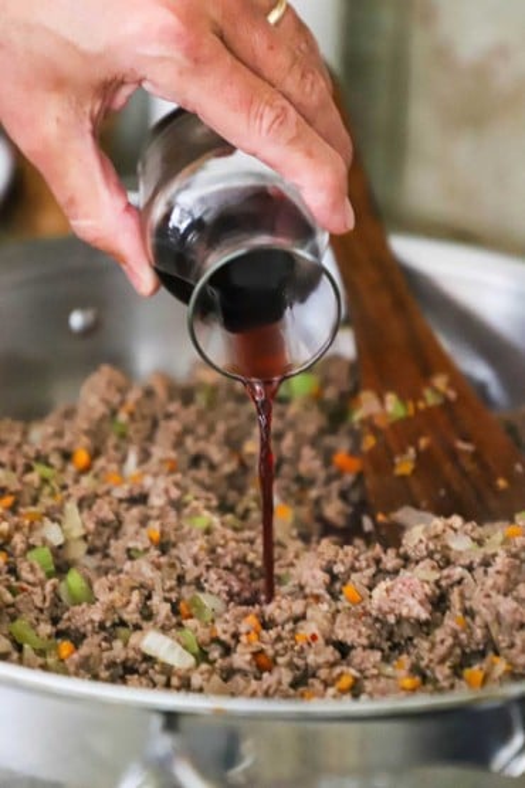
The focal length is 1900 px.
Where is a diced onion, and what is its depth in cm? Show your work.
Position in the image: (166, 650)
Edge pixels: (142, 638), (195, 665)
Span in the image = √((195 − 142)² + (665 − 638)²) = 59 px
Actual span ≈ 2.1 cm
Distance from the camera = focal length × actual span ÷ span in the image = 1900 × 2.1 ÷ 59 = 67.6 cm
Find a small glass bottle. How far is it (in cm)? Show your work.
Position in the image: (236, 252)
Edge pixels: (162, 121), (301, 368)
Span in the image = √((301 − 162)² + (368 − 121)²) = 283 px
Actual span ≈ 10.2 cm
Distance from the camera = focal length × actual span ÷ span in the image = 1900 × 10.2 ÷ 283 = 68.5 cm
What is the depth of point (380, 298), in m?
0.857
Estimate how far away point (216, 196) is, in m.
0.671
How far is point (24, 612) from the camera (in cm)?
68.6
